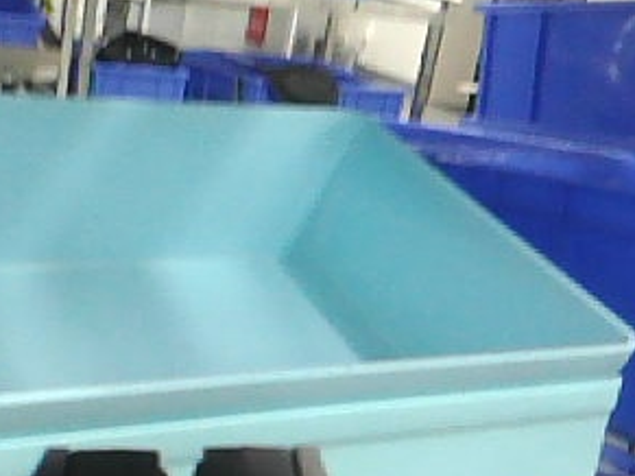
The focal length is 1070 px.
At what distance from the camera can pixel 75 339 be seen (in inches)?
22.15

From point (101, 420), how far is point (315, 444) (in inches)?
3.60

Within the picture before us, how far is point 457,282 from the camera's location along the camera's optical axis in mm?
599

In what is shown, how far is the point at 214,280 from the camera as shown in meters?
0.67

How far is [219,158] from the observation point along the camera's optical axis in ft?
2.18

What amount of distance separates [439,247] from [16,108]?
0.805 ft

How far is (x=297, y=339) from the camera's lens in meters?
0.63

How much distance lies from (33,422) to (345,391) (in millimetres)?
125

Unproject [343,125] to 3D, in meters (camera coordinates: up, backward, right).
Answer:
(0.074, -0.712, 0.017)

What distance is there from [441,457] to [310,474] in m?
0.36

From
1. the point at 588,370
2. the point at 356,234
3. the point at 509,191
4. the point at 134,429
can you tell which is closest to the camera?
the point at 134,429

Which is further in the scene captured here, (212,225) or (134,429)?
(212,225)

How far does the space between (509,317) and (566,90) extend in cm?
57.8

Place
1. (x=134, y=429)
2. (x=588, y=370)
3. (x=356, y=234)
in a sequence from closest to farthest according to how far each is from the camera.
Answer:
(x=134, y=429) → (x=588, y=370) → (x=356, y=234)

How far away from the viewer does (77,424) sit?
0.37 metres

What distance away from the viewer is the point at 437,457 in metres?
0.46

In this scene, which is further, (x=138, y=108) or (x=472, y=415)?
(x=138, y=108)

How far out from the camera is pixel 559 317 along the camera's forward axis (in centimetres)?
55.4

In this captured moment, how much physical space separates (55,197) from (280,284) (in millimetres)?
159

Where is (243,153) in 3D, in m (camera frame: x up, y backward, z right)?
(0.053, -0.674, -0.046)

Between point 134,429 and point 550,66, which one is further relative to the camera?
point 550,66

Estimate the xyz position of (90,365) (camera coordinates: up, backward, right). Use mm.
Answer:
(-65, -540, -115)

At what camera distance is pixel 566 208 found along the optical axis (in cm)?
84.8
